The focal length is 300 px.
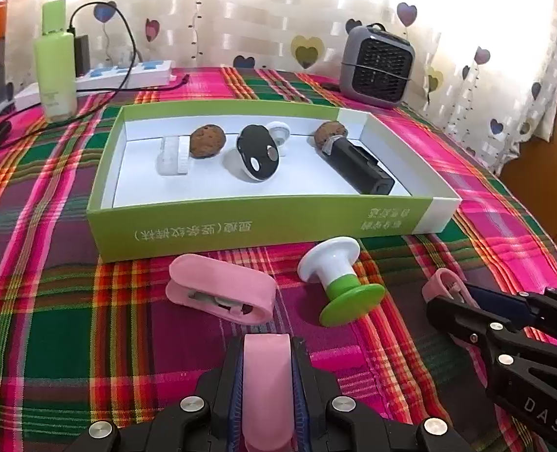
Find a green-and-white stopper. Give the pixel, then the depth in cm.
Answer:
(340, 280), 13.2 cm

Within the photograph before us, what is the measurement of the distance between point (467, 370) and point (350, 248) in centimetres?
9.9

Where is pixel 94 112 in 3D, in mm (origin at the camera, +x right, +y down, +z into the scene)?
(-213, -144, 292)

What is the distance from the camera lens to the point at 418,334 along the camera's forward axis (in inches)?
5.66

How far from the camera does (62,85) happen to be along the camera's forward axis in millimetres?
250

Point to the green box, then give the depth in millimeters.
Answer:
(266, 226), 158 millimeters

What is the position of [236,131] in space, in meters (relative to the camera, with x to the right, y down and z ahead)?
(-0.038, -0.088, 0.265)

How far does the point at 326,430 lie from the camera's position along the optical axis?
0.065 m

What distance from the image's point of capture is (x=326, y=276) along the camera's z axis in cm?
13.7

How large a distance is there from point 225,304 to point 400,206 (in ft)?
0.395

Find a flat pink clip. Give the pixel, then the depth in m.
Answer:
(267,397), 0.091 m

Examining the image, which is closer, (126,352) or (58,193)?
(126,352)

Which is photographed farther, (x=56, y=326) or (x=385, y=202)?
(x=385, y=202)

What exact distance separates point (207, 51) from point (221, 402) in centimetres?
57.9

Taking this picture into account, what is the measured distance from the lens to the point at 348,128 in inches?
11.72

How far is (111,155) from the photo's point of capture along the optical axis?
0.566 feet

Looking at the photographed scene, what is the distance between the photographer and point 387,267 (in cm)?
17.6

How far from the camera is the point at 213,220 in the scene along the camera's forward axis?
0.471 feet

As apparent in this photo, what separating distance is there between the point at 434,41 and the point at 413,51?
0.219m

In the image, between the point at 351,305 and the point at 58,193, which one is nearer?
the point at 351,305
